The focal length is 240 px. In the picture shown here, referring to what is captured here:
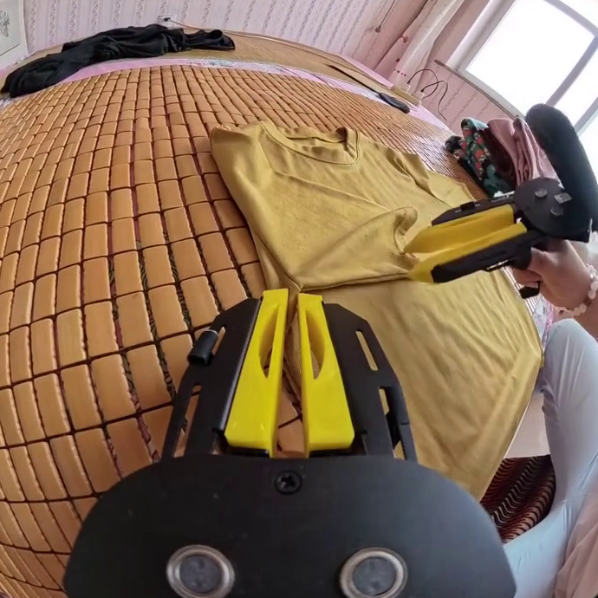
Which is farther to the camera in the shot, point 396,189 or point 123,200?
point 396,189

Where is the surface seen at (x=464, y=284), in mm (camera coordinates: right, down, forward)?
(274, -22, 350)

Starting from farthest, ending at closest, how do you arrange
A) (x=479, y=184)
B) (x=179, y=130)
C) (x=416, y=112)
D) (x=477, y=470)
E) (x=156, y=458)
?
(x=416, y=112) > (x=479, y=184) > (x=179, y=130) > (x=477, y=470) > (x=156, y=458)

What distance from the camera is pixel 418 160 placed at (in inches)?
19.34

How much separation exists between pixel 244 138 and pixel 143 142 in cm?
14.5

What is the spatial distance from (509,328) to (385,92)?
4.457 feet

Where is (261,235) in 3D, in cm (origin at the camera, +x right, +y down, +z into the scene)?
(-3.8, -6.4, 24.1)

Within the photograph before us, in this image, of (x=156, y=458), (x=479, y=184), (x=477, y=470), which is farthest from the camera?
(x=479, y=184)

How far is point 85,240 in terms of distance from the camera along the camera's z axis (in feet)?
0.579

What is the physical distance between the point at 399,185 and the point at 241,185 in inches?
12.95

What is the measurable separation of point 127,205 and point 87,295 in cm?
10.8

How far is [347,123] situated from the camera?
1.658 feet

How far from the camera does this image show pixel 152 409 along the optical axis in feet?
0.475

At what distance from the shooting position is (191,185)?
0.246m

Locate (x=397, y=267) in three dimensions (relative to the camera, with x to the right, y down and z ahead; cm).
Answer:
(12.3, -3.9, 29.1)

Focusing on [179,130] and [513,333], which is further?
[513,333]

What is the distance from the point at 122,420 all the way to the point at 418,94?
196.7 cm

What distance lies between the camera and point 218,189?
0.257 meters

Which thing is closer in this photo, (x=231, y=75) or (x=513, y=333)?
(x=513, y=333)

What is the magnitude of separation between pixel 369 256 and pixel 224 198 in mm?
182

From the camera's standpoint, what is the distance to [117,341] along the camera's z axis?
15.5 centimetres

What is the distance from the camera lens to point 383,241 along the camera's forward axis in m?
0.303

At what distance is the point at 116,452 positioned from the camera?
12.0cm
